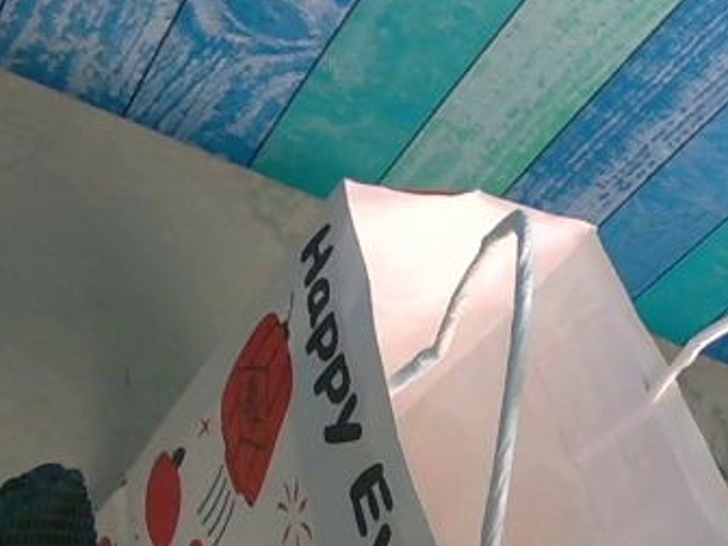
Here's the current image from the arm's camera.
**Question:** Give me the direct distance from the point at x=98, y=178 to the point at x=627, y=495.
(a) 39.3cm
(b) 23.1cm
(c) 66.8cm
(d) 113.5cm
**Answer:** (a)

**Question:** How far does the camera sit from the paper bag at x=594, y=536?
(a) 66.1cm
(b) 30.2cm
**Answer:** (b)

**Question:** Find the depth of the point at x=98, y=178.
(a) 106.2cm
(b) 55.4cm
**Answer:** (b)

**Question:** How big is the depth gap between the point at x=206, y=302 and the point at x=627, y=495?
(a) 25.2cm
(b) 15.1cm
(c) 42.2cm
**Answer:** (a)

